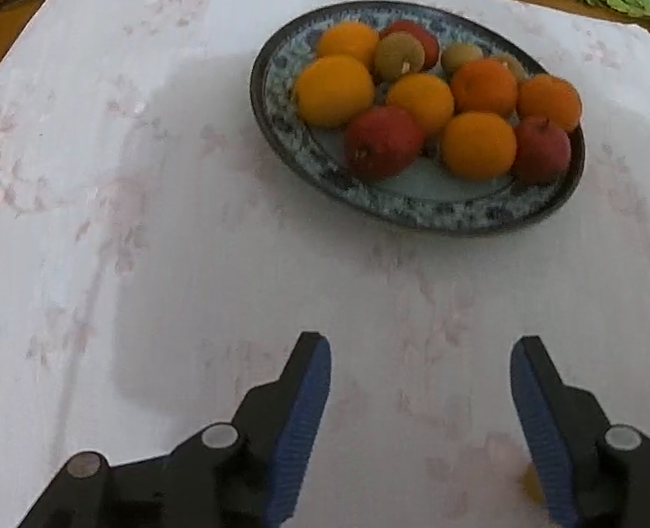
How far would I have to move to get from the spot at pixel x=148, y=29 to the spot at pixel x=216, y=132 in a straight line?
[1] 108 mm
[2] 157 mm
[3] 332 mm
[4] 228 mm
1
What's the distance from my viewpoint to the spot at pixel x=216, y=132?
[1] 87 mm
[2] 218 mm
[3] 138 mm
2
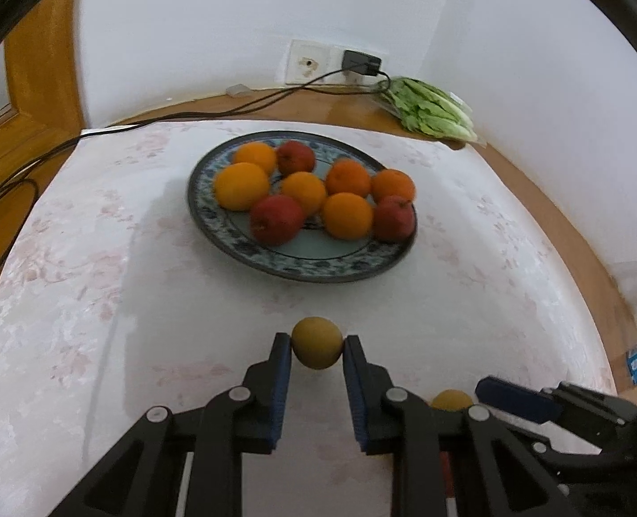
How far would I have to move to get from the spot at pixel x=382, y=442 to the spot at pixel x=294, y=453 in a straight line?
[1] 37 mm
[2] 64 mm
2
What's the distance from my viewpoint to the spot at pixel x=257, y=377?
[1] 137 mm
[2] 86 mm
2
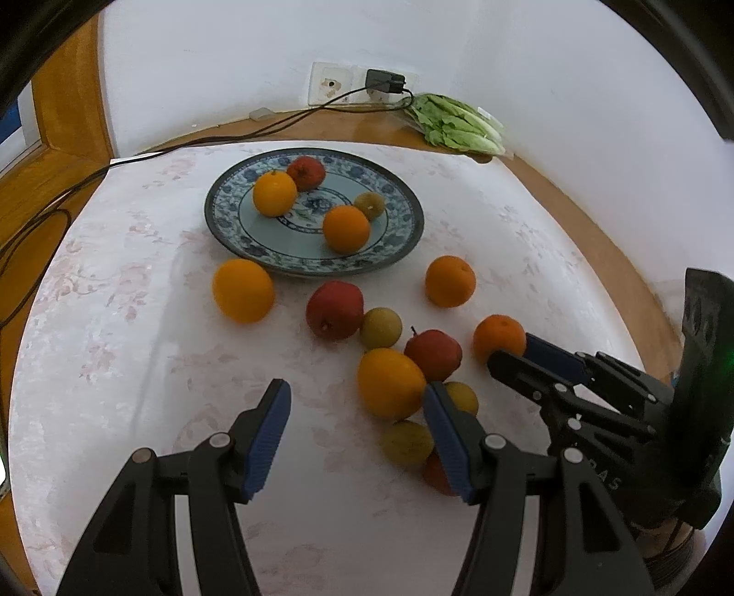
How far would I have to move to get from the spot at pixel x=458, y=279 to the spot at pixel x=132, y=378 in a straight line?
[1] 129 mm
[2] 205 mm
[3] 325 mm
2
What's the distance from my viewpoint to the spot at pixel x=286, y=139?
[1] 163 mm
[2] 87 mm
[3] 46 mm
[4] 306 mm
4
